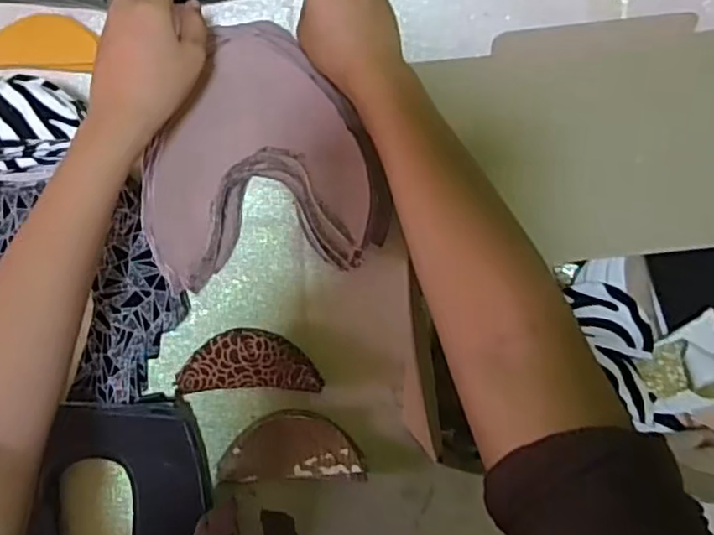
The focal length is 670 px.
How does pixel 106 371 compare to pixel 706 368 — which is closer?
pixel 106 371

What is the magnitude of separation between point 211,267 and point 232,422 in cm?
13.6

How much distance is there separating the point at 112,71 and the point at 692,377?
1.605 feet

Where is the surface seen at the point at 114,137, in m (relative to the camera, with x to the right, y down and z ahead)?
(-0.145, -0.077, 0.375)

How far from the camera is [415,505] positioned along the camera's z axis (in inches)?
22.62

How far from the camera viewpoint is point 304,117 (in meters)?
0.506

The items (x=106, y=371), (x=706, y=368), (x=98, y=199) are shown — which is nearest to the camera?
(x=98, y=199)

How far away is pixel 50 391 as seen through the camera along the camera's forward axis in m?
0.349

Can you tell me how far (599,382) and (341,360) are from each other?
0.252m

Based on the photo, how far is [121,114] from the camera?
380mm

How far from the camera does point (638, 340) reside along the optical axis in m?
0.560

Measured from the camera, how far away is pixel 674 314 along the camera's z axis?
0.593 meters

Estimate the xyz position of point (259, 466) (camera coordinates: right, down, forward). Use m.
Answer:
(-0.084, 0.165, 0.556)

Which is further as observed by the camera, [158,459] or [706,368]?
[706,368]

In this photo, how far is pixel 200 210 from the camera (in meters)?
0.500

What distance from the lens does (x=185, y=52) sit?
40.2 centimetres

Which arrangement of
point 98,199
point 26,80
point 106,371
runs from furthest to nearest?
point 106,371 → point 26,80 → point 98,199

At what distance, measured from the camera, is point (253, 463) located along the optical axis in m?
0.555

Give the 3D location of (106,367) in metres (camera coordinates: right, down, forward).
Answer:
(-0.203, 0.081, 0.515)

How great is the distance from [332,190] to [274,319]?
122mm

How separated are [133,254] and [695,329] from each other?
0.451 metres

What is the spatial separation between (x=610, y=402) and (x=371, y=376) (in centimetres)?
25.3

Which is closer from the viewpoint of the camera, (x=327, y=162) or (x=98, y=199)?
(x=98, y=199)
